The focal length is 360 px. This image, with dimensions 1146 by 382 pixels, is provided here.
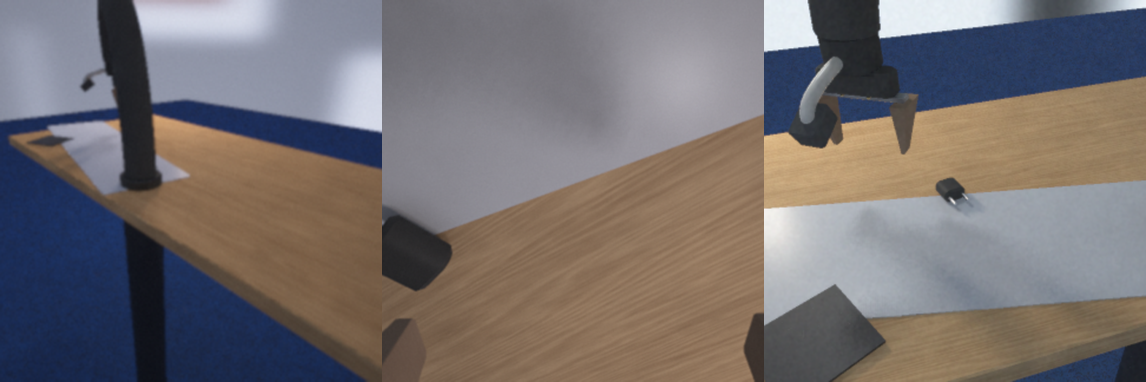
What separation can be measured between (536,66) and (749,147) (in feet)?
0.342

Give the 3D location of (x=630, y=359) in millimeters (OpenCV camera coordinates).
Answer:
(43, 123, 264)

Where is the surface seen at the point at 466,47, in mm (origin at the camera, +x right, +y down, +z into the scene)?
(-41, -55, 141)

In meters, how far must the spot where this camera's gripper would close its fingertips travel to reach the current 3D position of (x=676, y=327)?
0.167

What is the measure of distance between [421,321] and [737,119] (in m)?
0.219

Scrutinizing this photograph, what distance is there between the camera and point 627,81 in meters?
0.149

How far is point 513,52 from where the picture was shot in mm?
142

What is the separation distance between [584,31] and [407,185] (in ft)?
0.355

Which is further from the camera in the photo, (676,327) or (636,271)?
(676,327)

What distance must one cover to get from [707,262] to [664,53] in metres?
0.125

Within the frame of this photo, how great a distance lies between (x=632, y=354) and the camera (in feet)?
0.854

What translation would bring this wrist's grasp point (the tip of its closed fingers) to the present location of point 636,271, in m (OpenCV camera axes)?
(0.034, 0.008, 0.112)

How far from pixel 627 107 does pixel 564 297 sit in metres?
0.127

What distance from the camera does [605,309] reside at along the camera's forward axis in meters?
0.232

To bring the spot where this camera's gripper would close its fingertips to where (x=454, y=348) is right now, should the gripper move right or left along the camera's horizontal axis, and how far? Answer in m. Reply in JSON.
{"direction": "left", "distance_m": 0.085}

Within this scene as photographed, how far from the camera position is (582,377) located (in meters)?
0.276

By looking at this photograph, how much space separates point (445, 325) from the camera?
23.8cm

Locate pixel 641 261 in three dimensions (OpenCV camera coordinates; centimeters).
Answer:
(3.9, 4.0, 20.8)

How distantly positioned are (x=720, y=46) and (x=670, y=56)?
0.79 inches

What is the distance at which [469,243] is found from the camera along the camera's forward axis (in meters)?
0.199

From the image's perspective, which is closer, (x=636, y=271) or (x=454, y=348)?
(x=636, y=271)

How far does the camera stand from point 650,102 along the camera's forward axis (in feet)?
0.504

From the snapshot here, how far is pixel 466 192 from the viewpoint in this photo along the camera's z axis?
0.178m
